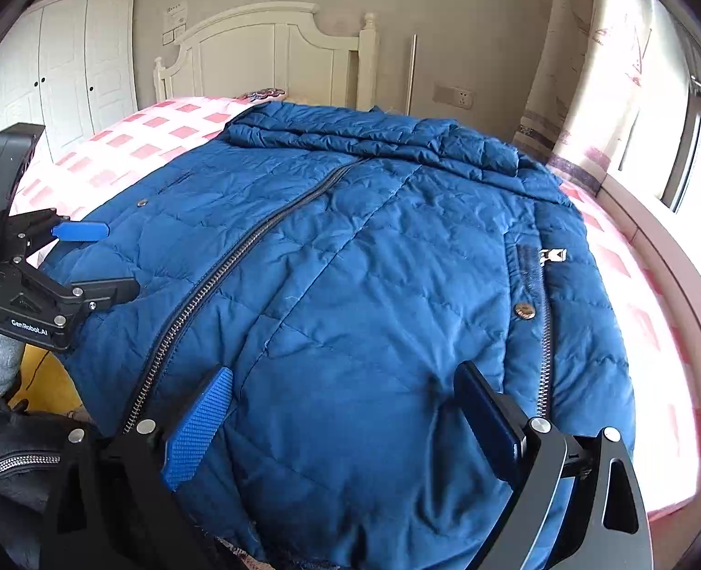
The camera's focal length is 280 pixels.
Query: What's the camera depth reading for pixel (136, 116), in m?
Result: about 0.497 metres
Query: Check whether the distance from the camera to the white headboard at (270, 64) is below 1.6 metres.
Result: yes
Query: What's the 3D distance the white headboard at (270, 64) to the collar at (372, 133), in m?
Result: about 1.267 metres
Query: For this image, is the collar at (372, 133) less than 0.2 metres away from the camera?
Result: no
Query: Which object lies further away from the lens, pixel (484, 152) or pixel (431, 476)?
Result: pixel (484, 152)
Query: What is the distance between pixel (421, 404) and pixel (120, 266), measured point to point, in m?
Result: about 0.203 metres
